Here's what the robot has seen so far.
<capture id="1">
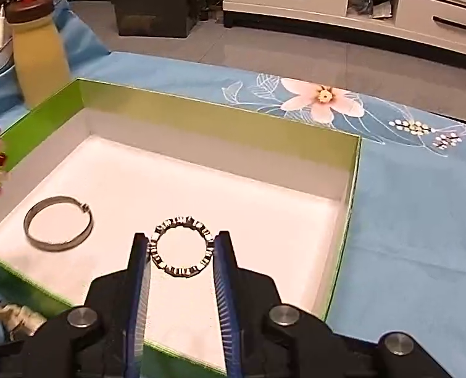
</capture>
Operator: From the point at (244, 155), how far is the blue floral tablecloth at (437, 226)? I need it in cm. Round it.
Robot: 19
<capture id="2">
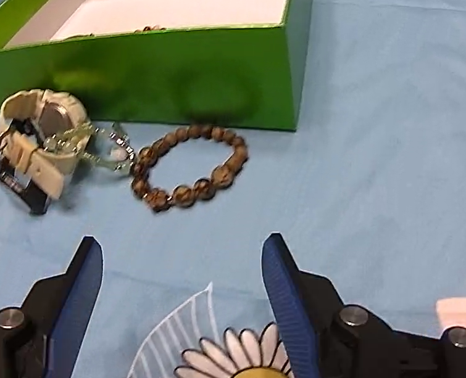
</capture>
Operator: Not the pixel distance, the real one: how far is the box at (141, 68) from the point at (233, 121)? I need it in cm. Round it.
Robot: 6
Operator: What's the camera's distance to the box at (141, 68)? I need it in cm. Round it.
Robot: 21
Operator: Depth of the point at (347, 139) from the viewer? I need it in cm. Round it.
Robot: 22
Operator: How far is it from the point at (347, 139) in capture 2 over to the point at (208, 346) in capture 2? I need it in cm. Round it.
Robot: 14
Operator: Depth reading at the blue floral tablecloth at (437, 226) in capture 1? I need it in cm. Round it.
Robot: 32
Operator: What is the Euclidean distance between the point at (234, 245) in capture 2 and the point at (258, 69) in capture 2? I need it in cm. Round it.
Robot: 9
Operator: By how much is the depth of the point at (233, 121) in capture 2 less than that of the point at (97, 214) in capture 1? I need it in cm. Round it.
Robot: 8
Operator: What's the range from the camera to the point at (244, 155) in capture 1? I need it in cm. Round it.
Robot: 34
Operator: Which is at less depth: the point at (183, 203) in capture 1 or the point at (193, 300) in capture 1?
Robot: point at (193, 300) in capture 1
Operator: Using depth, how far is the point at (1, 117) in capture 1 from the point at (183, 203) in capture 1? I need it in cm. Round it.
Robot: 29
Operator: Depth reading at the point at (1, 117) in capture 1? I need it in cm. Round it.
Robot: 42
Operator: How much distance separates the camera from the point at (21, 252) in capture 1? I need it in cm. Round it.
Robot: 28
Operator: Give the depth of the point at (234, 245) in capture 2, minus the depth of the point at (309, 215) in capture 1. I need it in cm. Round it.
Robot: -13
